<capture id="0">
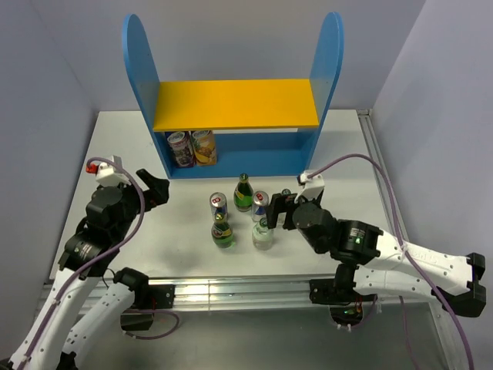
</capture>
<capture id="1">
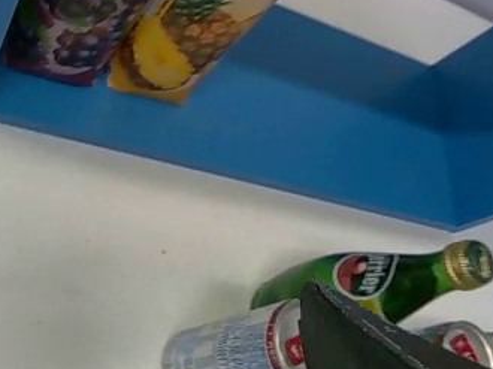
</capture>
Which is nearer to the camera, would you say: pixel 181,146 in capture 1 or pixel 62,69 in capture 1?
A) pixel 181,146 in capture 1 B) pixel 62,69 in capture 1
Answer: B) pixel 62,69 in capture 1
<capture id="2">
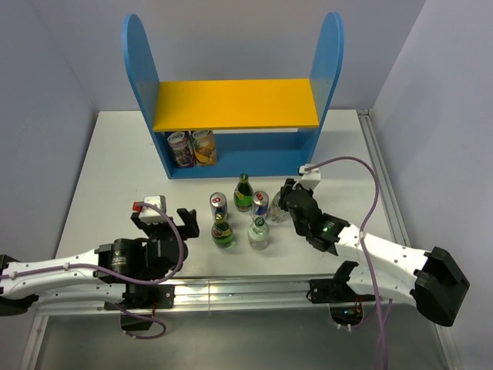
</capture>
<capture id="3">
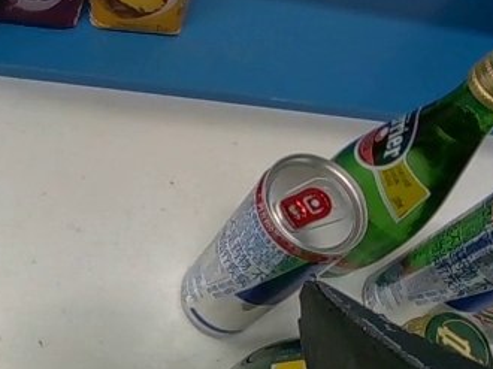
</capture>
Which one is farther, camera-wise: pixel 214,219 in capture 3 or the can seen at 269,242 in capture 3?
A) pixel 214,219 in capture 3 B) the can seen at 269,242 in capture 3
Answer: A) pixel 214,219 in capture 3
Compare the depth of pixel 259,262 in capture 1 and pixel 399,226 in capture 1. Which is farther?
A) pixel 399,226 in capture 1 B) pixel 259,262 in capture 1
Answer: A) pixel 399,226 in capture 1
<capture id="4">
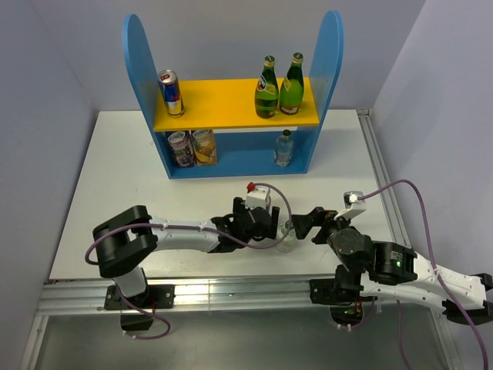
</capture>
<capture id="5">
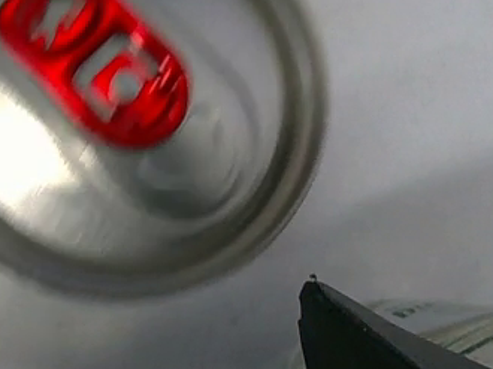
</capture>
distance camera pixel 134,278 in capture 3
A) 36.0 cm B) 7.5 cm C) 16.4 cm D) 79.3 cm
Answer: A) 36.0 cm
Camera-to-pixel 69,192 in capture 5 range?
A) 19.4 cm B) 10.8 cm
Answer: A) 19.4 cm
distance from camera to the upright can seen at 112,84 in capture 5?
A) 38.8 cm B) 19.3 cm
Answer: B) 19.3 cm
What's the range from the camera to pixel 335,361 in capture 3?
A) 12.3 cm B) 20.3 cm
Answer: A) 12.3 cm
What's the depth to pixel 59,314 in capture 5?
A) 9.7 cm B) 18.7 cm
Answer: B) 18.7 cm
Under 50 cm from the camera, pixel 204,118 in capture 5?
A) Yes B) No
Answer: A) Yes
